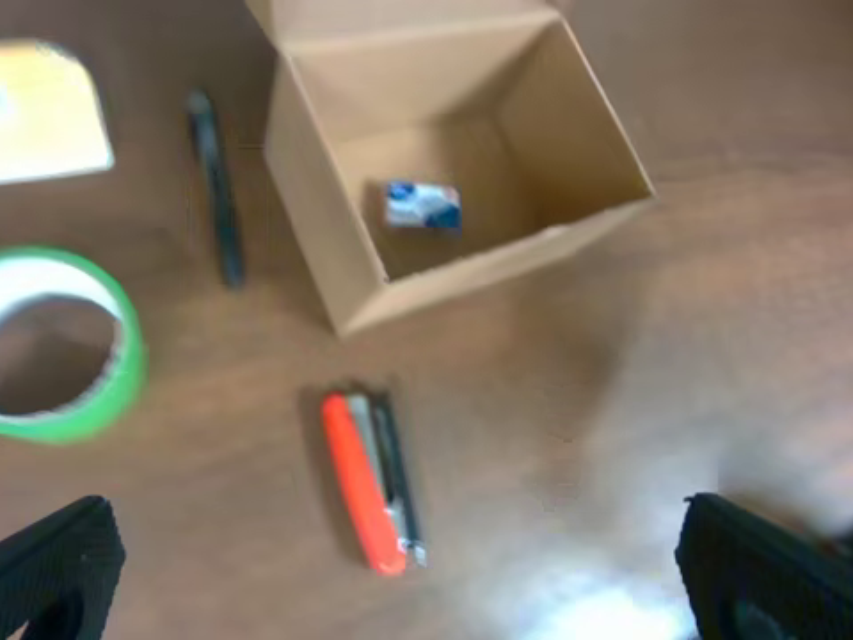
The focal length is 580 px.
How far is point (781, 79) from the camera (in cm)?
60.3
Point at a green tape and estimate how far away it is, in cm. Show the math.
Location: (7, 278)
Opposite edges: (26, 248), (26, 438)
Size in pixels = 438 - 248 = 190 px
True size: about 8.9 cm
Distance = focal length * true size / size in pixels = 580 * 8.9 / 190 = 27.2 cm
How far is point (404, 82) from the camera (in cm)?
36.2
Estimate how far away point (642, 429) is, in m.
0.420
